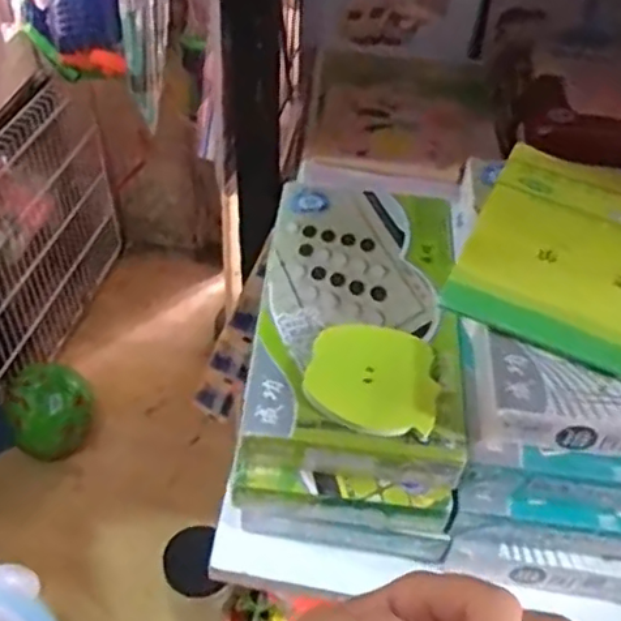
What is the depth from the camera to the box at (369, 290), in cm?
45.2
